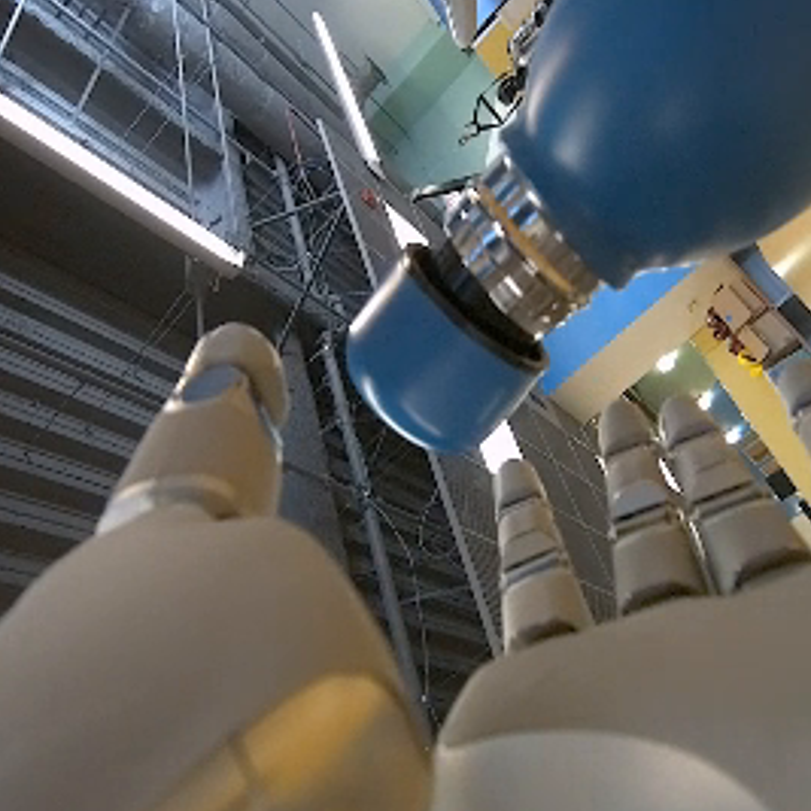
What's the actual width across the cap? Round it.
4 cm
